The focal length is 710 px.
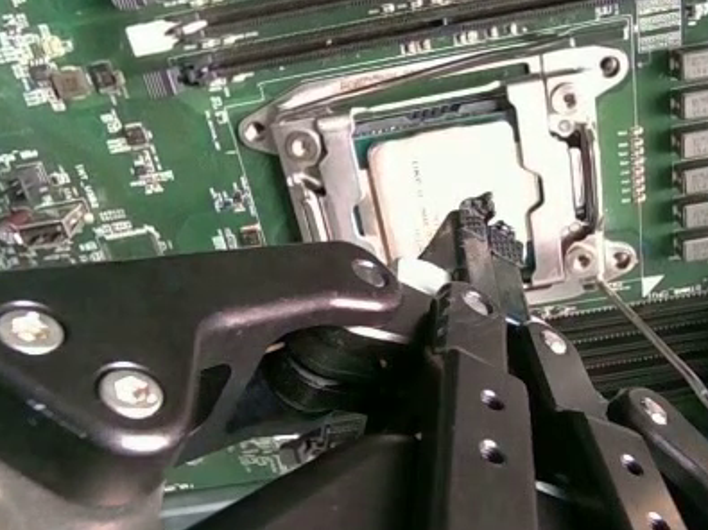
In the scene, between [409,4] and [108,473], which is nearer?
[108,473]

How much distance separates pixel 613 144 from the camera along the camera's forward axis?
188 mm

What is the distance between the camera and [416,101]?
0.609 ft

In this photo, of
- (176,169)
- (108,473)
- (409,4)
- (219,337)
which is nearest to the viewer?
(108,473)

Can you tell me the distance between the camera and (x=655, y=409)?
0.112 m

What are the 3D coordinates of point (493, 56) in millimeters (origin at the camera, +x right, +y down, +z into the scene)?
(32, -47, 161)

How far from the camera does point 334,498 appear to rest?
7.8 cm

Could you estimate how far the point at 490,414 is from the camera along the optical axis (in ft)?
0.299

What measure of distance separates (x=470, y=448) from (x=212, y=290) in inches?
1.53

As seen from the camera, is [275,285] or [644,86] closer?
[275,285]

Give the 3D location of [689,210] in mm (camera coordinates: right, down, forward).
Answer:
(92, -15, 187)

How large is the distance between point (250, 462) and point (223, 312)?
0.165 meters

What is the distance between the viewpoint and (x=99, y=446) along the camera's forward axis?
6.9 cm

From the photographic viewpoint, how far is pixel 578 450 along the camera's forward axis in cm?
9.5

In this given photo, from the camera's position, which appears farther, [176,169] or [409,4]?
[176,169]

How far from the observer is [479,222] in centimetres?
16.4

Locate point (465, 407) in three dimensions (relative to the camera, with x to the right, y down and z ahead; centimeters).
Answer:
(1.4, 1.8, 9.1)

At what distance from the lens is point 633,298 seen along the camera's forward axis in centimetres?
20.7

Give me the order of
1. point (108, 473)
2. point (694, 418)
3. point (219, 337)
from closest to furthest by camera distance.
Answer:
point (108, 473) < point (219, 337) < point (694, 418)

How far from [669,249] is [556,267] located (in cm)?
3.5

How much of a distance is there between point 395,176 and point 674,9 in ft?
0.268

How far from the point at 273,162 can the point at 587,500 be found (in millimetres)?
135

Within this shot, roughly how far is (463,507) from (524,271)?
0.436 ft
